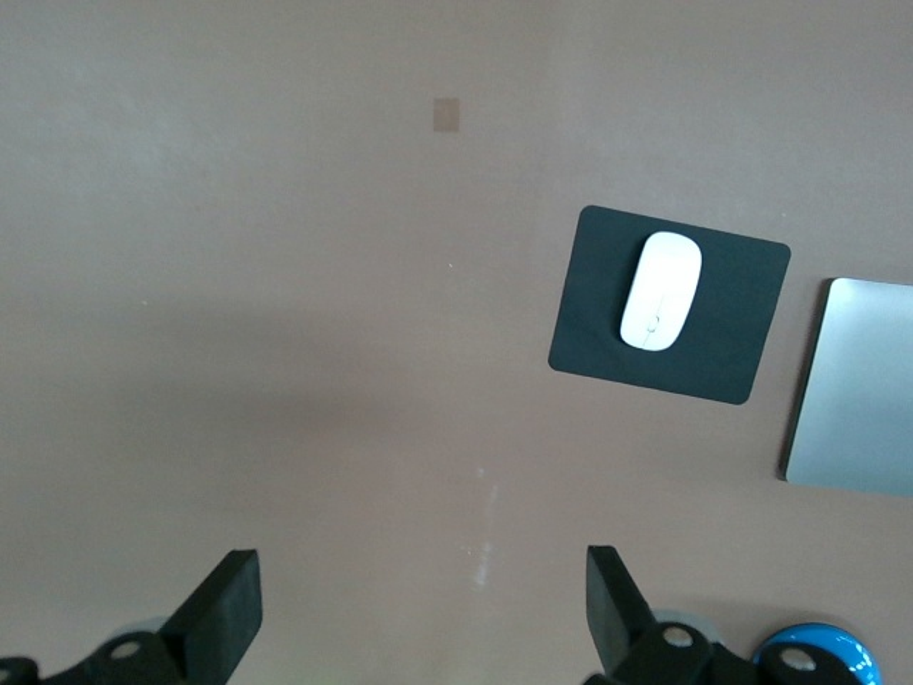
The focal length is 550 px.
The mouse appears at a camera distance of 20.3 inches.
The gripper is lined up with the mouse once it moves 7.8 inches to the right and 3.4 inches up.
